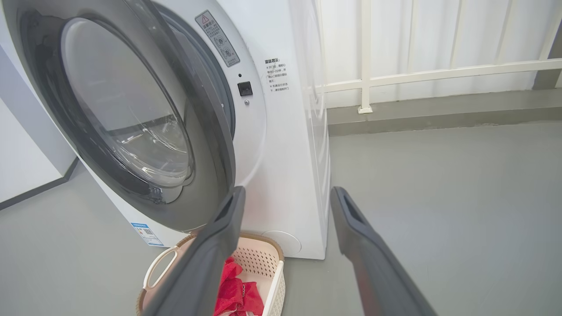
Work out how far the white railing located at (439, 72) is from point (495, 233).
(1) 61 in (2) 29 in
(2) 29 in
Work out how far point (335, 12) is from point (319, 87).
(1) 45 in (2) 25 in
(2) 25 in
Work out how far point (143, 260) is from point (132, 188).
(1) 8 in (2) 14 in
(2) 14 in
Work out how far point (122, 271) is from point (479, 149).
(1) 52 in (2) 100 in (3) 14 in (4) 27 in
(1) 52 in
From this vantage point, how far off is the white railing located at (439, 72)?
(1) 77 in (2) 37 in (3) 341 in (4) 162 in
(2) 37 in
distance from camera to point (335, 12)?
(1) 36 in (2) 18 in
(1) 36 in
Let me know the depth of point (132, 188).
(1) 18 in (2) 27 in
(1) 18 in
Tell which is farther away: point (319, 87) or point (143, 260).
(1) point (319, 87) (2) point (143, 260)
(2) point (143, 260)
